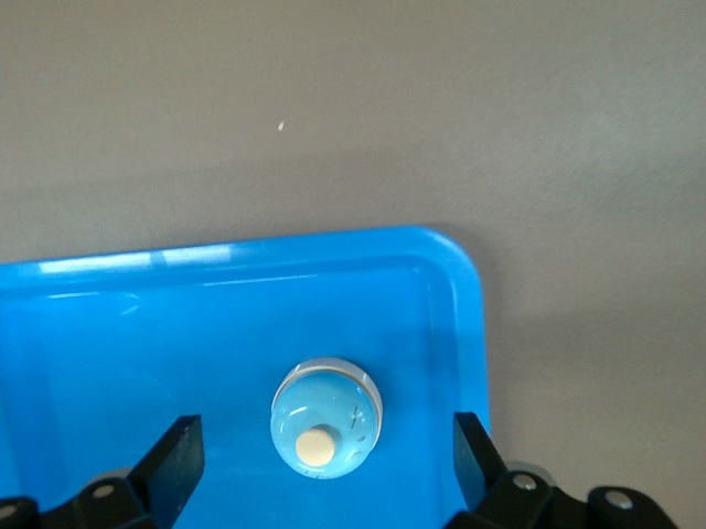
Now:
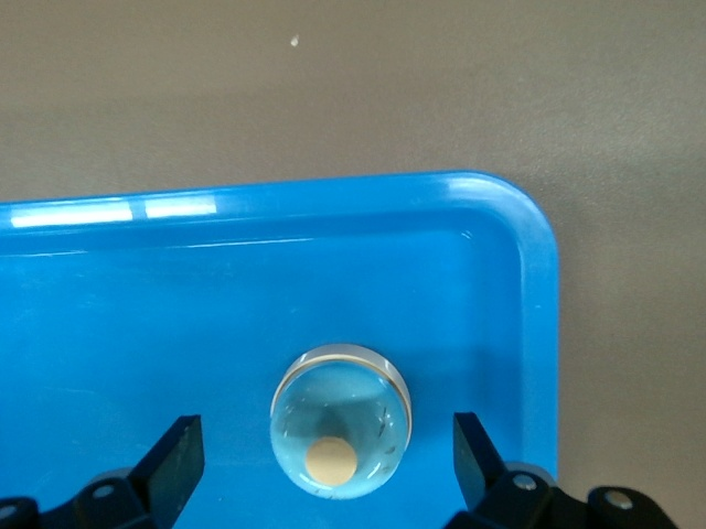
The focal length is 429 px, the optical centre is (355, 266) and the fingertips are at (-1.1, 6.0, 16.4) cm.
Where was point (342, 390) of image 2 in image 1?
[324, 394]
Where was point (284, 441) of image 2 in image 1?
[280, 434]
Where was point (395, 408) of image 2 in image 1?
[365, 405]
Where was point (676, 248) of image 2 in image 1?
[579, 275]
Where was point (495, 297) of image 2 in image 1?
[439, 316]
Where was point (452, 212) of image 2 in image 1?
[402, 256]
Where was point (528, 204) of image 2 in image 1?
[458, 250]
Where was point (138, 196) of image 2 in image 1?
[159, 251]
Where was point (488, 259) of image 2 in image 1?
[434, 289]
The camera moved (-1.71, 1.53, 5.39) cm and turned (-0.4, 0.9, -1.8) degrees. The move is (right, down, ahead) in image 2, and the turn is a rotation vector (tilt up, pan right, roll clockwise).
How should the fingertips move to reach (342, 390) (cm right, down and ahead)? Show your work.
Match in image 1: (324, 394)
Lens distortion: small
With the camera's turn undone = (324, 394) rotated by (0.4, -0.9, 1.8) degrees = (313, 390)
Shift in x = 313 − 342 = -29 px
Pixels from centre = 313 − 355 = -42 px
Depth = (focal length × move right − pixels from centre × move ahead) / shift = (429 × (-1.71) − (-42) × 5.39) / (-29) = (-733.59 − (-226.38)) / (-29) = -507.21 / (-29) = 17.5 cm
Right of the camera = (x − centre x) × depth / focal length = (342 − 355) × 17.5 / 429 = -0.5 cm
Down from the camera = (y − centre y) × depth / focal length = (390 − 266) × 17.5 / 429 = 5.1 cm
Offset = (right, down, depth) − fingertips = (-0.5, 5.1, 17.5) − (-1.1, 6.0, 16.4) = (0.6, -0.9, 1.1) cm
Between the fingers? maybe
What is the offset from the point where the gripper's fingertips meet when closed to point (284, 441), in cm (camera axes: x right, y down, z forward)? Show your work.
Match in image 1: (280, 434)
Lens distortion: small
With the camera's turn undone = (280, 434) rotated by (0.4, -0.9, 1.8) degrees = (268, 429)
Shift in x = 268 − 284 = -16 px
Pixels from centre = 268 − 355 = -87 px
Depth = (focal length × move right − pixels from centre × move ahead) / shift = (429 × (-1.71) − (-87) × 5.39) / (-16) = (-733.59 − (-468.93)) / (-16) = -264.66 / (-16) = 16.5 cm
Right of the camera = (x − centre x) × depth / focal length = (284 − 355) × 16.5 / 429 = -2.7 cm
Down from the camera = (y − centre y) × depth / focal length = (441 − 266) × 16.5 / 429 = 6.7 cm
Offset = (right, down, depth) − fingertips = (-2.7, 6.7, 16.5) − (-1.1, 6.0, 16.4) = (-1.6, 0.7, 0.1) cm
Between the fingers? yes
